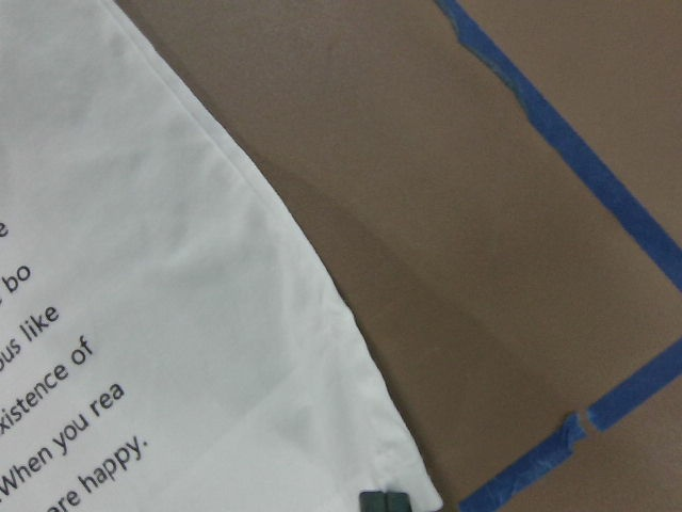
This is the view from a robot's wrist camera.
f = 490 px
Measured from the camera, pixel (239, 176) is 0.203 m away.
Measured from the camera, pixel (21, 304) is 0.216 m away.
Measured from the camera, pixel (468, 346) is 0.189 m away.
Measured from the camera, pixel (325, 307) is 0.195 m away.
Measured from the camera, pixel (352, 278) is 0.197 m away.
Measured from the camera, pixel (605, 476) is 0.180 m away.
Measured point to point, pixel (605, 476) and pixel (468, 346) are 0.067 m apart.
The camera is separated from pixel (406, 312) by 0.193 m.
